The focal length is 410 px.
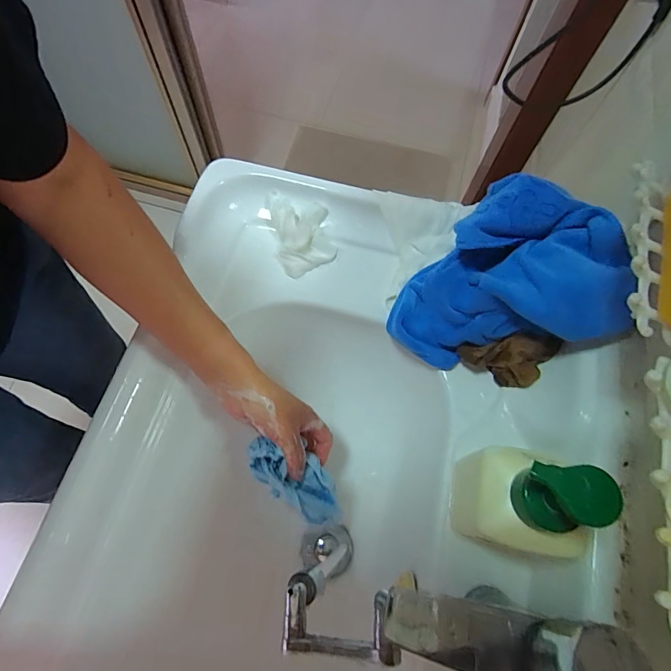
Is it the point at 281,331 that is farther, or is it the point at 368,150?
the point at 368,150

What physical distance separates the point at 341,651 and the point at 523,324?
0.315 meters

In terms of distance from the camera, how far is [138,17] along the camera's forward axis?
90.0cm

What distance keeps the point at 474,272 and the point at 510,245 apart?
4.2 cm

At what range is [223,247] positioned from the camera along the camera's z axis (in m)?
0.484

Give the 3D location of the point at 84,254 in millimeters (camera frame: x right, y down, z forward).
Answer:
(-209, -67, 344)

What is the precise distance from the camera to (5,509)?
3.779 ft

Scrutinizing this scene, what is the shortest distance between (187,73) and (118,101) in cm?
32.4

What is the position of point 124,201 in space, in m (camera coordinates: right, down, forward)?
(-0.172, -0.109, 0.337)

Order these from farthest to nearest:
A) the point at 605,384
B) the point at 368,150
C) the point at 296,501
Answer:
the point at 368,150, the point at 296,501, the point at 605,384

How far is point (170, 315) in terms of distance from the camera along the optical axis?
1.235 feet

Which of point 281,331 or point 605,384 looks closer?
point 605,384

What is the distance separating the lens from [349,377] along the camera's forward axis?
1.786ft

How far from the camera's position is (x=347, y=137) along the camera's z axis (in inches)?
62.52

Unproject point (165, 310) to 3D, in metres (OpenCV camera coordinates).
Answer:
(-0.154, -0.023, 0.374)

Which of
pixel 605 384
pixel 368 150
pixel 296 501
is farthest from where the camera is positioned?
pixel 368 150

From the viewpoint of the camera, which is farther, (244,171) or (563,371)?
(244,171)

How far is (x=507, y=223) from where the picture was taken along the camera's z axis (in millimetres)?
396

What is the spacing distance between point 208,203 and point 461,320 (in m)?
0.313

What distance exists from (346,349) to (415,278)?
13.1 cm

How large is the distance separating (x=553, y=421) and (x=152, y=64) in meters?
1.149

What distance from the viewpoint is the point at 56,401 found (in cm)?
69.9

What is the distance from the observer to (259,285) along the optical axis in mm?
499
